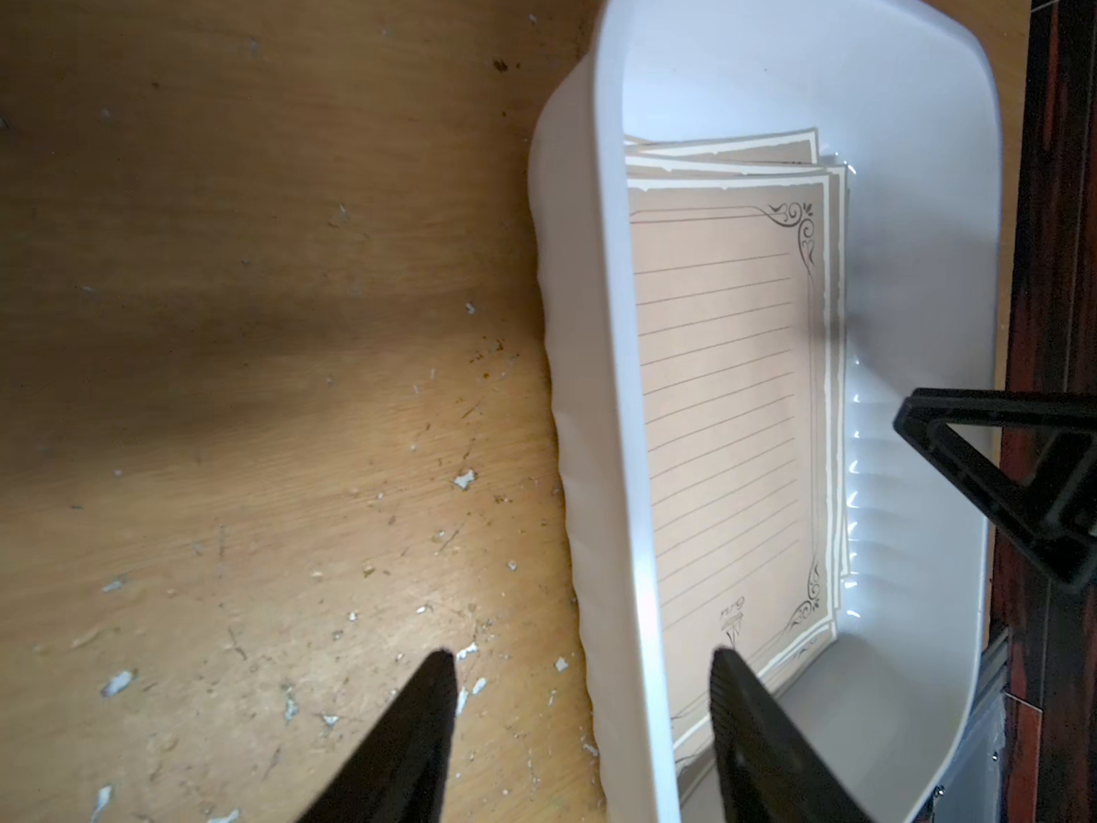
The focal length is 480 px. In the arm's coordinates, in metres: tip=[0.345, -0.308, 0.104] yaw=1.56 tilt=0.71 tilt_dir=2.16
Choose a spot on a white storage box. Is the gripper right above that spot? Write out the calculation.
White storage box: pixel (724, 53)
Where the gripper would land: (429, 538)
Offset right in the image ~ 0.084 m
Offset up in the image ~ 0.151 m
Image right, in the arm's axes = (cos(yaw), sin(yaw)) = (cos(1.56), sin(1.56)) = (0.011, 1.000)
Image up, in the arm's axes = (-sin(yaw), cos(yaw)) = (-1.000, 0.011)
Move = offset right * image right + offset up * image up = 0.084 * (0.011, 1.000) + 0.151 * (-1.000, 0.011) = (-0.150, 0.086) m
Target = tip + move = (0.345, -0.308) + (-0.150, 0.086) = (0.195, -0.222) m
Distance to move = sqrt((-0.150)**2 + 0.086**2) = 0.173 m
Lined up (within 0.02 m)? 0.173 >= 0.02, so no
